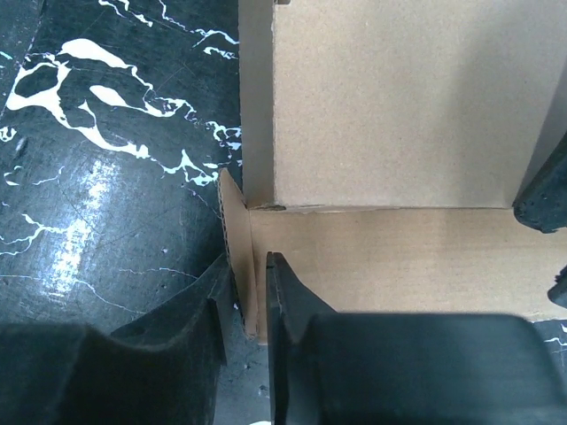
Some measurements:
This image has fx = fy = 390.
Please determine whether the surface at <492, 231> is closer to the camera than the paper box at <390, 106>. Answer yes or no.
No.
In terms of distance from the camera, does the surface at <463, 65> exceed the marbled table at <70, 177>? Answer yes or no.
No.
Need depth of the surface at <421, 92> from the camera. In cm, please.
12.4cm from the camera.
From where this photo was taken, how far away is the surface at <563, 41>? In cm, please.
It's 13.5cm away.
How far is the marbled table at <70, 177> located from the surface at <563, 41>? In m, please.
It's about 0.191m.
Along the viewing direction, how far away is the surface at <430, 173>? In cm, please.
Close to 12.5cm.
